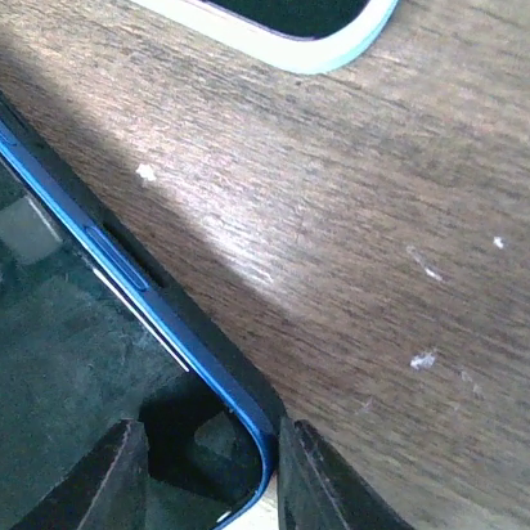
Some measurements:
Is the phone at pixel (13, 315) lost if only the right half of the frame is kept?
Answer: yes
To put the phone dead centre, is aiming the camera a bit more to the right the correct fix?
Answer: no
